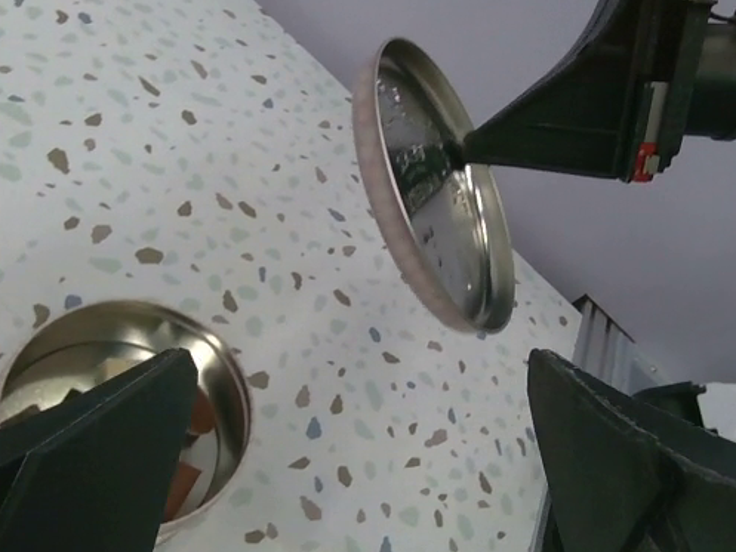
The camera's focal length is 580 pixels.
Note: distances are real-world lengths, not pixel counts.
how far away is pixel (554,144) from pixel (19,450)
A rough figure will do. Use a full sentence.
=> Going straight from pixel (19,450) to pixel (554,144) covers 28 centimetres.
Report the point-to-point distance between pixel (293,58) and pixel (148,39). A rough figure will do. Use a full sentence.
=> Pixel (293,58) and pixel (148,39) sit about 19 centimetres from each other.
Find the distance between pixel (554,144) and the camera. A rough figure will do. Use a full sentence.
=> The z-distance from the camera to pixel (554,144) is 30 centimetres.
